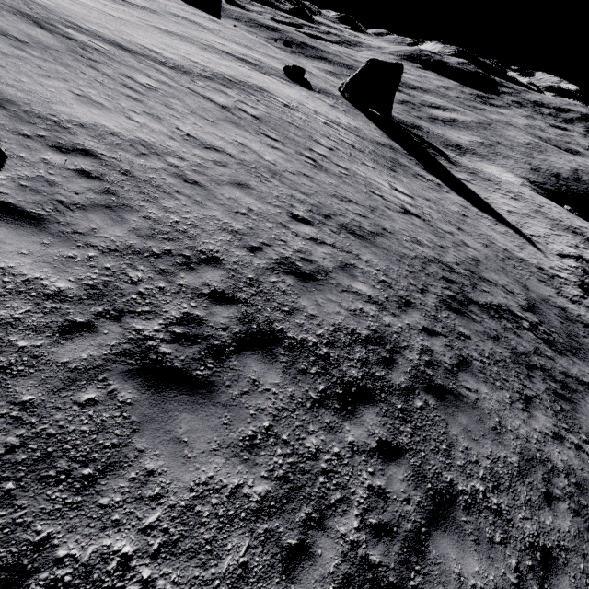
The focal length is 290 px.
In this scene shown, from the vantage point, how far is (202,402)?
4348 mm

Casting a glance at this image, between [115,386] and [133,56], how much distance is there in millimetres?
17216

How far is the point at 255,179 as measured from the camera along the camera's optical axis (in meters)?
10.0

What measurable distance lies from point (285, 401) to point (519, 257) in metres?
22.1

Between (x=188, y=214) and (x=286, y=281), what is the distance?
2.86 m

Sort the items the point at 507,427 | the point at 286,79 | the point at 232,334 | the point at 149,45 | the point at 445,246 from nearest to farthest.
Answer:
1. the point at 232,334
2. the point at 507,427
3. the point at 445,246
4. the point at 149,45
5. the point at 286,79

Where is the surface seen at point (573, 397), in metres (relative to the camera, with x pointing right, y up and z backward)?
(9.27, -3.41, -9.77)

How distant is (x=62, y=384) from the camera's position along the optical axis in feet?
12.0

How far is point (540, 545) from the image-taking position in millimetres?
5309

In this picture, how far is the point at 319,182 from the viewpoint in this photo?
1263 centimetres

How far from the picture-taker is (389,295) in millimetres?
8695

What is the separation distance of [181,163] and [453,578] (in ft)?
34.9

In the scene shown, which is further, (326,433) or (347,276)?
(347,276)

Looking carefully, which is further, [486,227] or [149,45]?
[486,227]

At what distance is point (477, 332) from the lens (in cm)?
960

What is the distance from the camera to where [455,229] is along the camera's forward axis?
1725 cm

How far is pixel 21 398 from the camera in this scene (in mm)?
3402

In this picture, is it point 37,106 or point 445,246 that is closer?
point 37,106

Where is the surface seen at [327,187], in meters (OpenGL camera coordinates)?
(1.40, 4.60, -12.63)

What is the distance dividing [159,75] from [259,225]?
10.9 metres

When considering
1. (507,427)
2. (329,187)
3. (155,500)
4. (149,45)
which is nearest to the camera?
(155,500)

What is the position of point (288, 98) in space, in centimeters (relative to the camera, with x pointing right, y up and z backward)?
(-49, 1616, -2433)

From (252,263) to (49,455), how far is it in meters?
4.78
